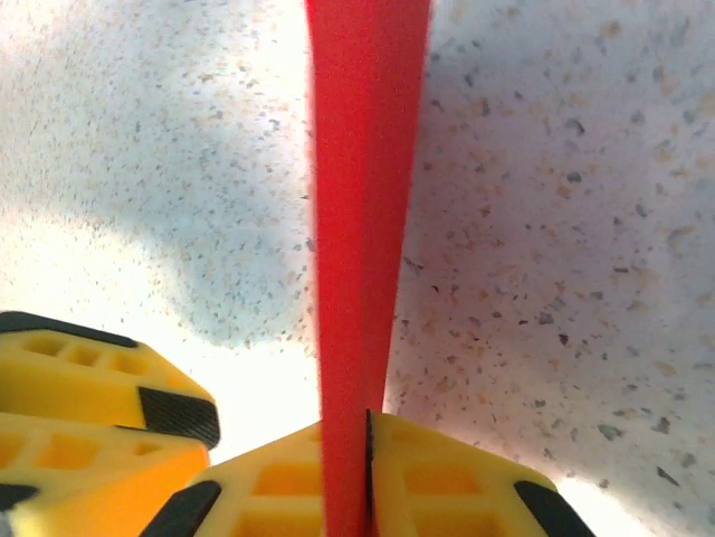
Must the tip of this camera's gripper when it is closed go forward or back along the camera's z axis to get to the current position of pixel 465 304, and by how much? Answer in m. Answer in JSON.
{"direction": "forward", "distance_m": 0.019}

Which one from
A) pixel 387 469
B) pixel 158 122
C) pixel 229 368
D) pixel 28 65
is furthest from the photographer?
pixel 28 65

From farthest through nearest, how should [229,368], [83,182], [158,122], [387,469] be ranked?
[83,182]
[158,122]
[229,368]
[387,469]

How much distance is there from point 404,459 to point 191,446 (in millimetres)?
58

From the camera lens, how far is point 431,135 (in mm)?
115

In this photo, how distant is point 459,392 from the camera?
0.114 meters

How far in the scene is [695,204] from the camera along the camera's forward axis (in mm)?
81

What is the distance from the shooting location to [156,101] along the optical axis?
0.676 ft

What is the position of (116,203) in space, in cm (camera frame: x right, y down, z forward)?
(-13.4, -3.9, 24.0)

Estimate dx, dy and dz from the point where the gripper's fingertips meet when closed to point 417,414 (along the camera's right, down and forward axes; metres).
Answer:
(0.015, 0.005, 0.030)

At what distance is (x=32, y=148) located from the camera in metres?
0.328

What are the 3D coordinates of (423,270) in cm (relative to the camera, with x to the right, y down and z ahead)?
(1.8, -0.1, 11.9)

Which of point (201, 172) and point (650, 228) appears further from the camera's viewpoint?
point (201, 172)

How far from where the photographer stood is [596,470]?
0.310ft

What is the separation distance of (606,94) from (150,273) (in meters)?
0.207

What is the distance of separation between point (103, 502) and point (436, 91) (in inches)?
4.71

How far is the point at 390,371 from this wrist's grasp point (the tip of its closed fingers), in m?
0.036

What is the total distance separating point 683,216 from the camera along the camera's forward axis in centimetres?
8.2

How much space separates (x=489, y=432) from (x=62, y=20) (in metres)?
0.344

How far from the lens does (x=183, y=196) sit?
0.638 ft

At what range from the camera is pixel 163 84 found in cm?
20.1

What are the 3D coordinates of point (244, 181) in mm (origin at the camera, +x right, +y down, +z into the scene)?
(-44, -35, 166)

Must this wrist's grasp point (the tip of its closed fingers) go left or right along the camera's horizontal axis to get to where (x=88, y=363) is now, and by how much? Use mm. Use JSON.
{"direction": "left", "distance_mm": 81}

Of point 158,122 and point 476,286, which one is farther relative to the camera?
point 158,122

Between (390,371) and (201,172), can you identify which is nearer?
(390,371)

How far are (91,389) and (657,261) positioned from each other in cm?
13.8
